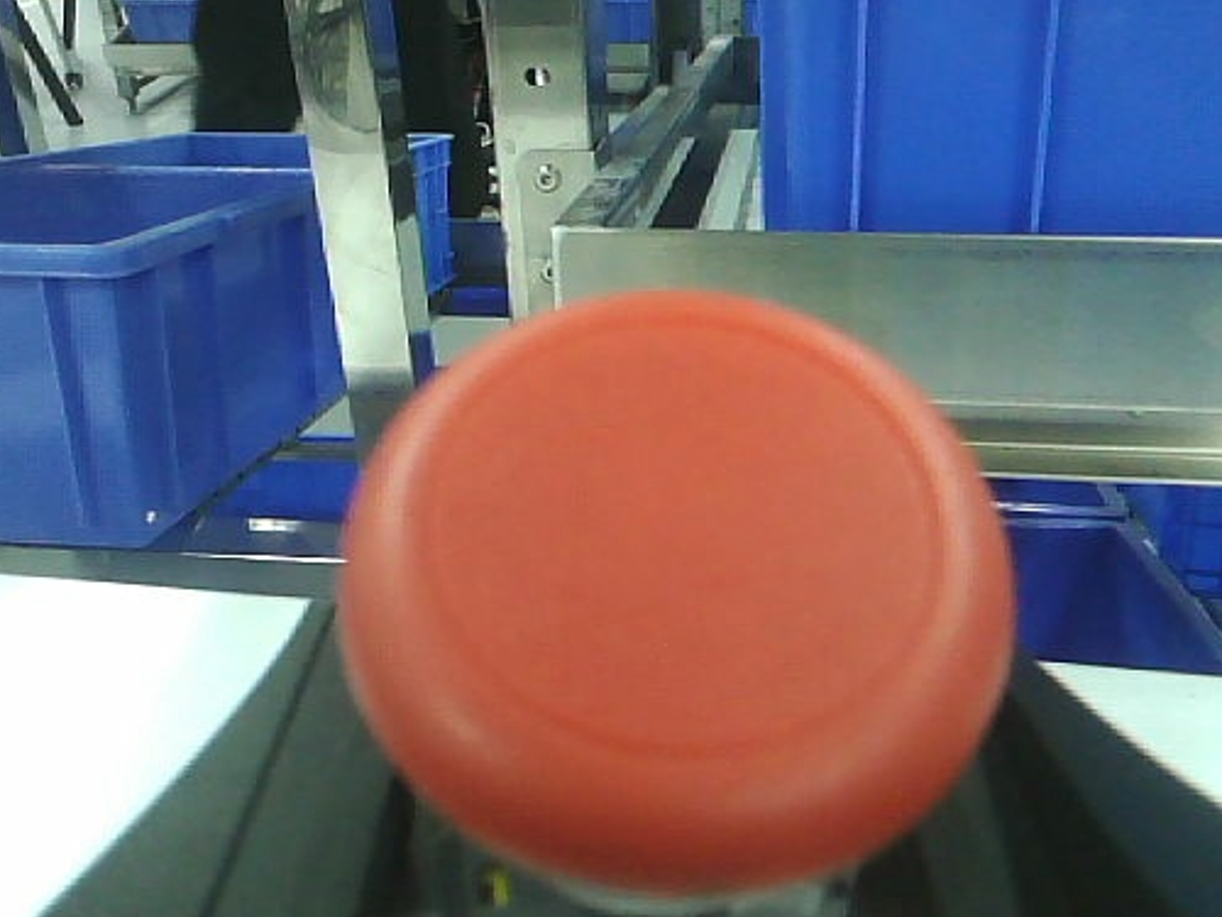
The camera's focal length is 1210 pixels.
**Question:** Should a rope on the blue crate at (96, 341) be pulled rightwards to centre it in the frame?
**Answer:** Yes

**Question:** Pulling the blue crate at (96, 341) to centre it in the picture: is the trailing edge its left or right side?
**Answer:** Left

